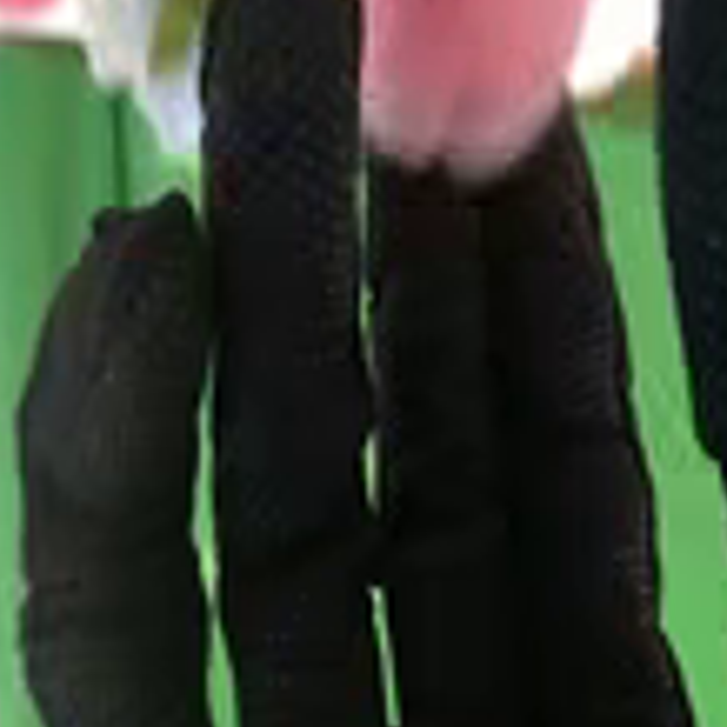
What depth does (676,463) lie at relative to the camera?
4.035 feet

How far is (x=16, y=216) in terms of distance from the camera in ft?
4.21

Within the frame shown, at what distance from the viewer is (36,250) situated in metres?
1.29

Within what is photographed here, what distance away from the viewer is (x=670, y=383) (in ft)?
4.01

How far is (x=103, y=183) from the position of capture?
1.29 metres
